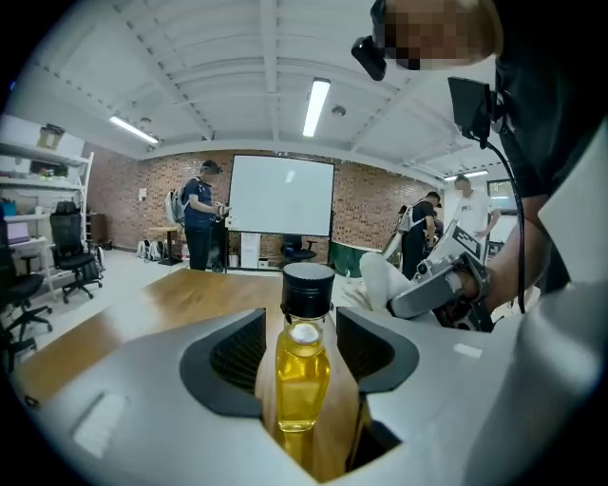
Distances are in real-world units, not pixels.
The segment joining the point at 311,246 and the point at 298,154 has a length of 2.0 meters.
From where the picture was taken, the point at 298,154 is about 2.8 meters away.
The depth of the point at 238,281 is 0.5 meters.
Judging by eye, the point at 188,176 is 2.5 meters from the camera.
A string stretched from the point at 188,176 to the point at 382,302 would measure 3.8 meters.
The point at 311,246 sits 2.9 meters from the camera.
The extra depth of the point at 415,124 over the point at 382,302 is 1.6 meters.
